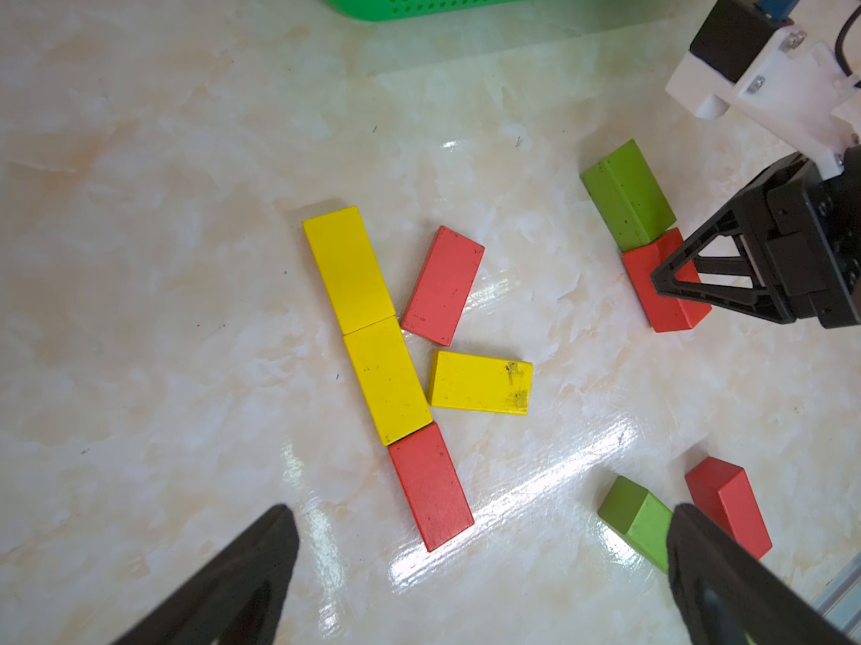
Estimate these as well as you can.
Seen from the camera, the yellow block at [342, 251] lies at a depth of 21.1 cm.
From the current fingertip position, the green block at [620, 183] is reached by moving 8.8 cm right, 3.6 cm up and 19.8 cm forward.
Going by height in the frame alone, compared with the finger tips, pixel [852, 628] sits lower.
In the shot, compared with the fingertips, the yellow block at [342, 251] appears higher.
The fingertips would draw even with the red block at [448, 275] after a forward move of 14.8 cm.
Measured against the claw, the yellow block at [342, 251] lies left.
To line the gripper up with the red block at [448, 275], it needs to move 2.2 cm left.
